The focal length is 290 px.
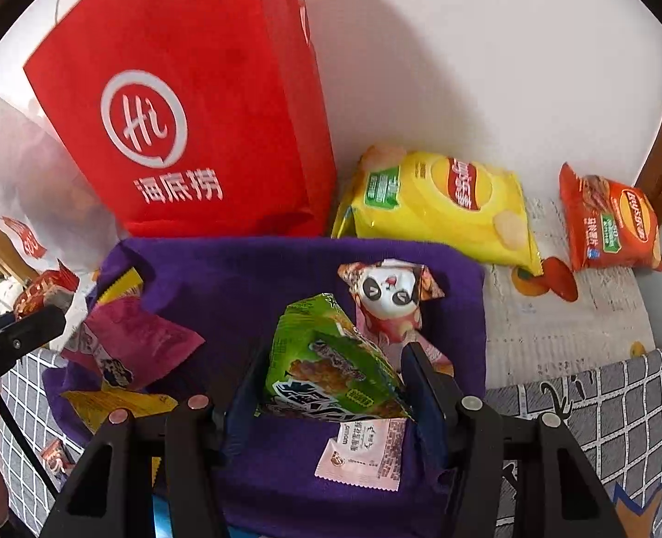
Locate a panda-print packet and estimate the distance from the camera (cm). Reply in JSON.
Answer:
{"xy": [390, 298], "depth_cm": 15.7}

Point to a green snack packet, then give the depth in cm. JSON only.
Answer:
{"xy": [330, 367], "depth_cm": 9.0}

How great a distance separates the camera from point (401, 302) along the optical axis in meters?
0.155

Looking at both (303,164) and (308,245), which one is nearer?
(303,164)

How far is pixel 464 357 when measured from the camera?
15.9 cm

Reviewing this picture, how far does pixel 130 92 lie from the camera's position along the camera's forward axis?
12.5 cm

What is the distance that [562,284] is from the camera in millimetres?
209

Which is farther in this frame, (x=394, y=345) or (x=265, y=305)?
(x=265, y=305)

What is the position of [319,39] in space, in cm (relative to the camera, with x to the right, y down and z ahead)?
(-1.1, -20.6, 19.5)

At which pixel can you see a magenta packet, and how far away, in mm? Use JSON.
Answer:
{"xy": [145, 339], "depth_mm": 176}

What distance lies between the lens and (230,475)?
15.0 cm

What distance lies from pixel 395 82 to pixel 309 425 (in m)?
0.294

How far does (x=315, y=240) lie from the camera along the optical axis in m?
0.218

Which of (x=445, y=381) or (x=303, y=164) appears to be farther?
(x=303, y=164)

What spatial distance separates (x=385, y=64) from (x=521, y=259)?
0.694 feet

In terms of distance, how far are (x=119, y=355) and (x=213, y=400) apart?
14.1 cm

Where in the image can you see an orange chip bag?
(612,224)

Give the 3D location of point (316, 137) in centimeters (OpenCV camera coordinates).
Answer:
(-1.1, -10.4, 20.9)

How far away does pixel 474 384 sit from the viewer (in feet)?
0.482

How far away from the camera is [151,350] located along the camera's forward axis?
6.97 inches

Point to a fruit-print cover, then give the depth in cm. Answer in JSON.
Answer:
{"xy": [575, 316], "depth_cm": 18.8}

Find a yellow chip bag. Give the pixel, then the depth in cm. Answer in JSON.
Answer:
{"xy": [441, 205], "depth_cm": 21.8}

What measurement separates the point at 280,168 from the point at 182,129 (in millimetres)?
74
